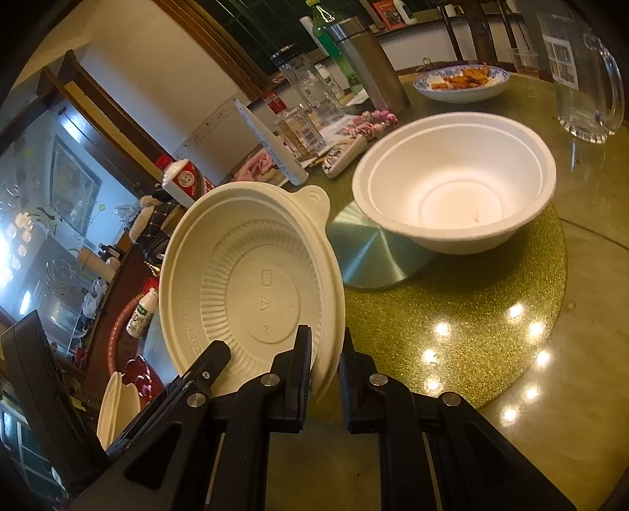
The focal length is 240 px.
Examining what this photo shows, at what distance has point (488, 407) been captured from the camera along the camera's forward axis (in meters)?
0.106

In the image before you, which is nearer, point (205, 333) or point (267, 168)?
point (205, 333)

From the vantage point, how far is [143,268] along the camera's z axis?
3.624 feet

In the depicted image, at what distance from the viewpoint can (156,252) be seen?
22.13 inches

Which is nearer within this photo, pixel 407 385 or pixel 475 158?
pixel 407 385

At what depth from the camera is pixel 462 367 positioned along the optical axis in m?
0.123

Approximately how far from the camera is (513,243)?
0.460 ft

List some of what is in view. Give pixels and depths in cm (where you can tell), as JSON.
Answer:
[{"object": "white foam bowl", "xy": [456, 181], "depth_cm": 18.4}, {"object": "steel flask", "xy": [366, 63]}, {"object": "glass pitcher", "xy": [582, 75]}, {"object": "gold glitter turntable", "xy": [472, 315], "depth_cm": 13.6}]

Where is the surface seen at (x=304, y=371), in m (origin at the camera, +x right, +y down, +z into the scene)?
(-0.006, 0.038, 0.086)

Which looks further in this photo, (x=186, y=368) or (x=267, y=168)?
(x=267, y=168)

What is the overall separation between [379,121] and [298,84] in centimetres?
21.4

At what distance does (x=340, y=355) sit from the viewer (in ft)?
0.318

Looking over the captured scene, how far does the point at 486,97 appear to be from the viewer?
0.223 metres

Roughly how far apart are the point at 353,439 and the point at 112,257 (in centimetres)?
144.9

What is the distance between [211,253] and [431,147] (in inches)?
8.16

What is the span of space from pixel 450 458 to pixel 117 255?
5.025 ft

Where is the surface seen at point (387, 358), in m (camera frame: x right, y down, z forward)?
(0.045, 0.060, 0.153)

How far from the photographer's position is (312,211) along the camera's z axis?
0.385 ft
